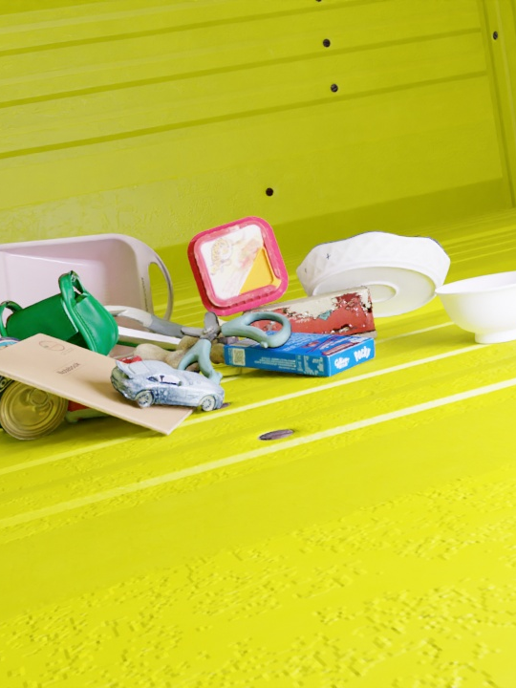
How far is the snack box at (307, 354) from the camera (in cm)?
100.5
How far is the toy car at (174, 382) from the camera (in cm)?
87.6
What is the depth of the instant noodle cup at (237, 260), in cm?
117.7
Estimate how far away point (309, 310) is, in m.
1.106
